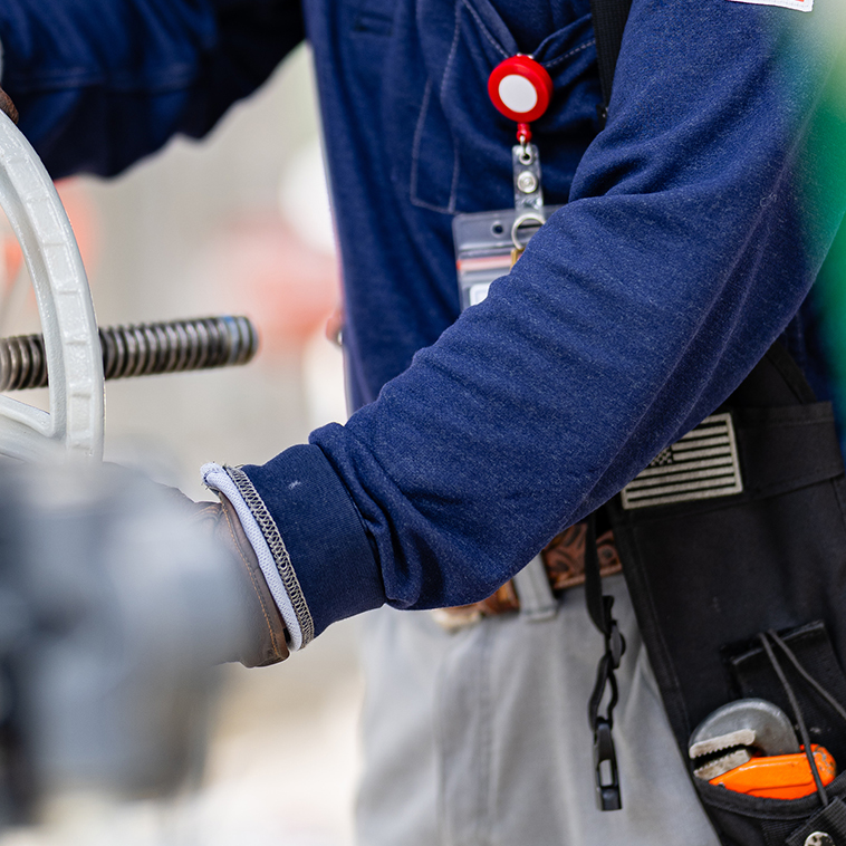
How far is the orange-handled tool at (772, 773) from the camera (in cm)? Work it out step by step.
Edges: (708, 784), (835, 759)
Physical size across the line of sight ~ 6.3 cm
Apparent size = sqrt((835 - 708)**2 + (784 - 759)**2) = 129 px
Focal length ~ 5990 px
Depth = focal length * physical size / apparent size = 5990 * 6.3 / 129 = 292.5 cm
